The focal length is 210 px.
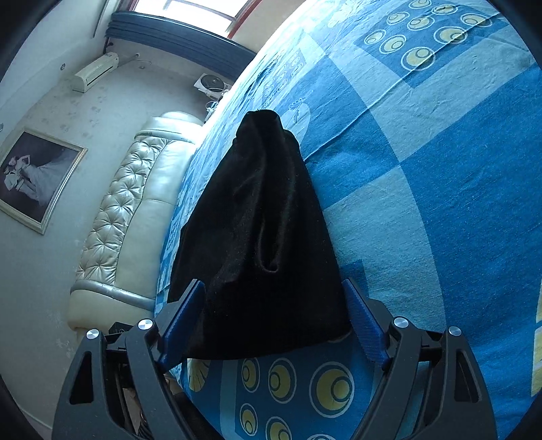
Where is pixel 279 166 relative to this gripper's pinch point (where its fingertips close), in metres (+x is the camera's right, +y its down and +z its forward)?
(0.003, -0.082, 0.024)

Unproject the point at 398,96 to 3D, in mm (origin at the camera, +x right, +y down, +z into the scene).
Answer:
(90, -95, 109)

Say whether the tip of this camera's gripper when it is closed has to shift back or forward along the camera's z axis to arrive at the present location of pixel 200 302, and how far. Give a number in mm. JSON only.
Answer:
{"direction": "back", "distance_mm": 22}

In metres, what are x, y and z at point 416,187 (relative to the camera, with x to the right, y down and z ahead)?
(0.076, -0.021, 0.091)

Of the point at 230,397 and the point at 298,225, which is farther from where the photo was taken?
the point at 230,397

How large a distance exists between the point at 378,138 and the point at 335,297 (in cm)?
10.7

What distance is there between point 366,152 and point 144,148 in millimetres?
1713

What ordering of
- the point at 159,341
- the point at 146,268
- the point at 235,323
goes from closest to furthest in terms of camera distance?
1. the point at 159,341
2. the point at 235,323
3. the point at 146,268

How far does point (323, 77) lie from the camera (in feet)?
0.688

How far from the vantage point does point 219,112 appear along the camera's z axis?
124.4cm

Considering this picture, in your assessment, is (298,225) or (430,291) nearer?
(430,291)

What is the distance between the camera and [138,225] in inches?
41.93

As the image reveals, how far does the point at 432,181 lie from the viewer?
82mm

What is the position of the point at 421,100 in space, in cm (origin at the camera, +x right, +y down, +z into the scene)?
(9.7, -8.3, 9.1)

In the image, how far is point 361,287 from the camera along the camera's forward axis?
105 millimetres

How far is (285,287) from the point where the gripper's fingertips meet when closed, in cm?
1.4

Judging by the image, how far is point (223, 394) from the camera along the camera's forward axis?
0.592 ft

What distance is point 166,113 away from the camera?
1552 mm

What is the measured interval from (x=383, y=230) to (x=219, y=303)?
10.8 centimetres

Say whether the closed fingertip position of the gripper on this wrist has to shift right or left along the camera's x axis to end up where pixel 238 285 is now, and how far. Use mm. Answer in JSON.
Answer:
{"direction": "left", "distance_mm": 22}

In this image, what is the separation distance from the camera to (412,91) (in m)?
0.098

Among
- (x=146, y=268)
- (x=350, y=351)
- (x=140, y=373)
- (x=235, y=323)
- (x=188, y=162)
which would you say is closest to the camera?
(x=140, y=373)

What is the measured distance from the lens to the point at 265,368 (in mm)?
143

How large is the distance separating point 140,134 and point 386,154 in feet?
6.266

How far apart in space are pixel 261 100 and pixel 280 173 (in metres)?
0.375

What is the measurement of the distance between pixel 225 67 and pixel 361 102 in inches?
116.63

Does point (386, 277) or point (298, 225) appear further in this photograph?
point (298, 225)
